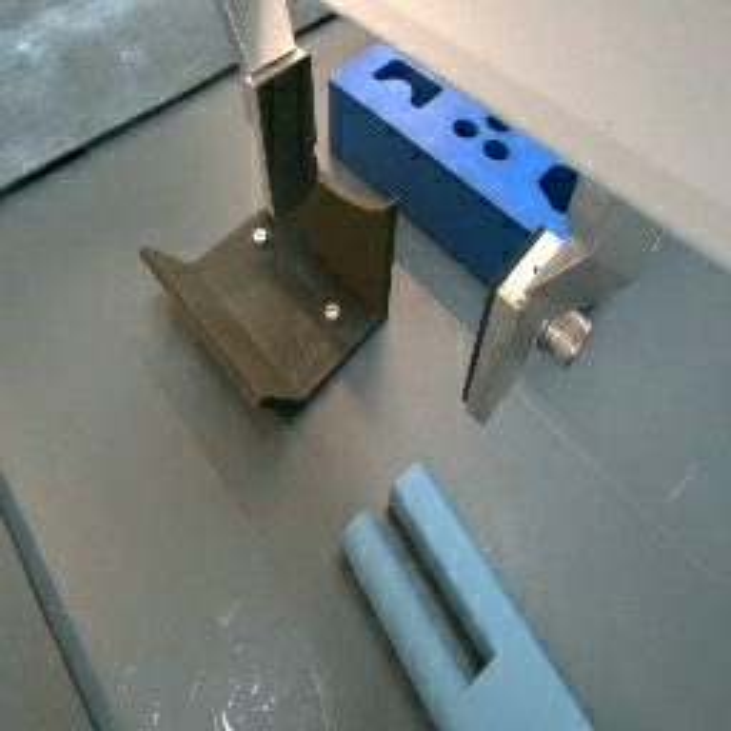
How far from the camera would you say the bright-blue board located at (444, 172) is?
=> 30.1 cm
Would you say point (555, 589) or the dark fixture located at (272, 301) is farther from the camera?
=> The dark fixture located at (272, 301)
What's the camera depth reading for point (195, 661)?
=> 20.9 cm
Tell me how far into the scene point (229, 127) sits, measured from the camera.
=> 39.7 cm
